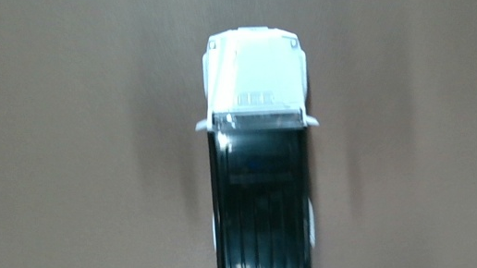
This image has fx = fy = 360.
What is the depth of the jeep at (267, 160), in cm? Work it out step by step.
Actual size ~ 4.6 cm
Endpoints: (210, 169), (308, 154)
Size in pixels = sqrt((308 - 210)**2 + (169 - 154)**2) = 99 px
Depth = focal length * actual size / size in pixels = 360 * 4.6 / 99 = 16.7 cm
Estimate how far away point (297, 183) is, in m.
0.168
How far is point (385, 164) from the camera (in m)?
0.206
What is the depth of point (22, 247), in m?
0.201
